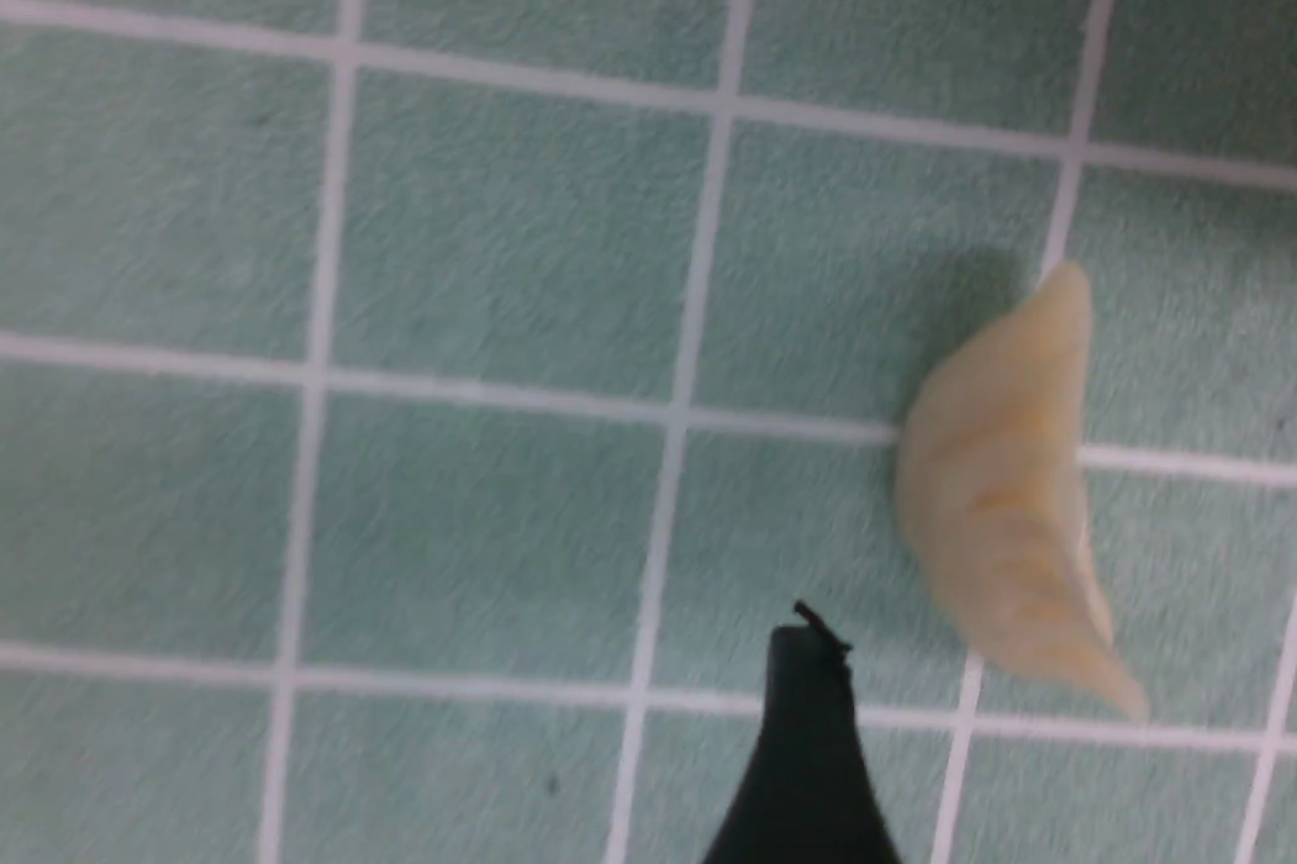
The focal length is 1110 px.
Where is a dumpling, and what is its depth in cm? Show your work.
Position in the image: (989, 485)
Edge pixels: (899, 521), (1084, 495)
Apparent size = √((1084 − 899)² + (521 − 495)²) = 187 px
Physical size ≈ 2.6 cm
Depth = focal length × physical size ÷ apparent size = 1110 × 2.6 ÷ 187 = 15.4 cm
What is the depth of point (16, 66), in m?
0.135
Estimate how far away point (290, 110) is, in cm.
13.9
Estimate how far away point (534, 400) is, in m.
0.148
